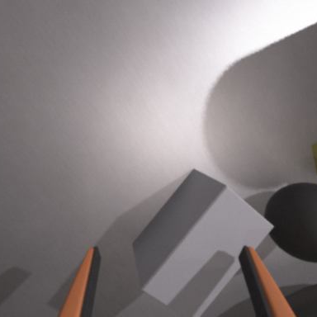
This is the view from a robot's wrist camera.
### How far is it from the fingertips to the ball located at [312, 222]? A rough figure will do. Spell it out.
nine centimetres

